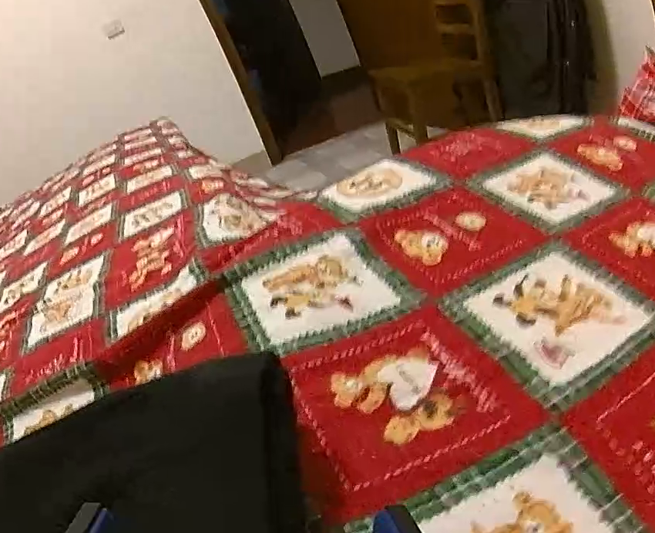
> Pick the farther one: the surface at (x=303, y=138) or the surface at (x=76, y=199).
surface at (x=303, y=138)
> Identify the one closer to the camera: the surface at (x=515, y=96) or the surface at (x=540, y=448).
surface at (x=540, y=448)
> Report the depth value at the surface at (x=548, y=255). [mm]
254
